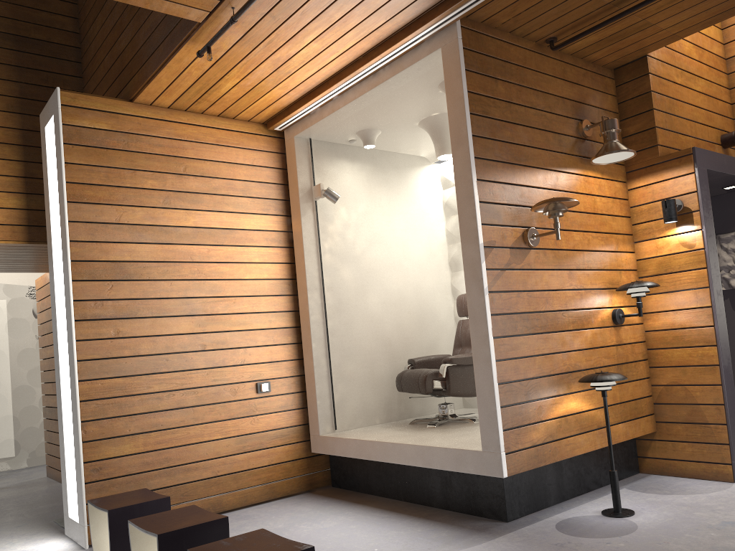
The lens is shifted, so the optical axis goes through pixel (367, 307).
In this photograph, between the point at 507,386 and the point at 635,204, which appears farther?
the point at 635,204

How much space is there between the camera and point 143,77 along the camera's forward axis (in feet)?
14.4

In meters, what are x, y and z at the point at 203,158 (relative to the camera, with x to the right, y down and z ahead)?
(-1.27, -1.15, 4.92)

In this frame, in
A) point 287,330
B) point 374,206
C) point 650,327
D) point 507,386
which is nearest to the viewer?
point 507,386

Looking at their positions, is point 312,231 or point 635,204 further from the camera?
point 312,231

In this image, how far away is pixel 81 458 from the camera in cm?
416

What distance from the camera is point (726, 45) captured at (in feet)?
18.1

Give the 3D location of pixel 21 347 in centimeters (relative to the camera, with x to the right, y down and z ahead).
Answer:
(-433, 50, 794)

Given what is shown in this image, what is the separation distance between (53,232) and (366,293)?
2.48m

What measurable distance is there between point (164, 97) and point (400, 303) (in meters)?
2.58

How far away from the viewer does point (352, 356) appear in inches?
211

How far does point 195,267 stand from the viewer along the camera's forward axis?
4784 millimetres

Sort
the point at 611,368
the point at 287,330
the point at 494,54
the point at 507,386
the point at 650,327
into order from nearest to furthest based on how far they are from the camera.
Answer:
the point at 507,386 → the point at 494,54 → the point at 611,368 → the point at 650,327 → the point at 287,330

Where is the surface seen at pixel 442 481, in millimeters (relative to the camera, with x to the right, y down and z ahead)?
(505, 1170, 4279)

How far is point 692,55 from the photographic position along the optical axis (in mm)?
5121

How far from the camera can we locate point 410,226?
595 cm

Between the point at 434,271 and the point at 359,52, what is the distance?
7.97 ft

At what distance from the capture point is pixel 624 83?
4.82 metres

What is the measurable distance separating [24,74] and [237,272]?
2496 mm

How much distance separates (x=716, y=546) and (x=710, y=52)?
418cm

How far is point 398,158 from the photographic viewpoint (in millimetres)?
5942

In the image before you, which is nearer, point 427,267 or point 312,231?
point 312,231

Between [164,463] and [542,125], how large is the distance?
348cm
